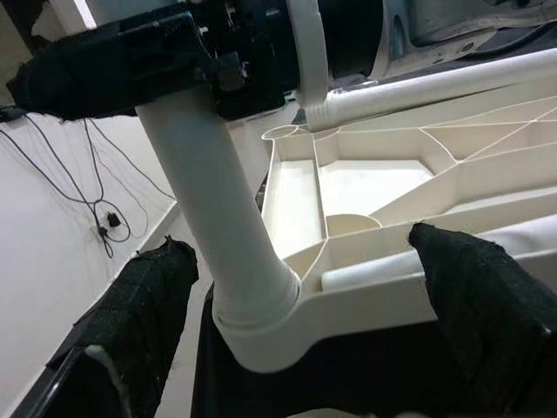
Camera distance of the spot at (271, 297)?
20.8 centimetres
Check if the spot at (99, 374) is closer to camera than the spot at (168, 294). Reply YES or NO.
YES
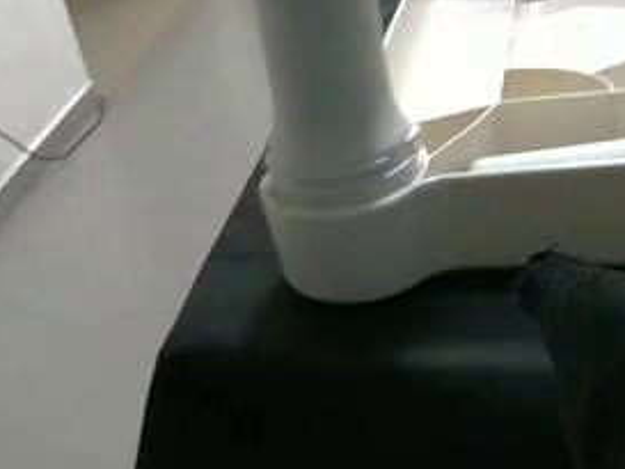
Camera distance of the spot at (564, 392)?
10.3 centimetres
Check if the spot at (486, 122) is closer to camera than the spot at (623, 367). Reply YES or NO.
NO
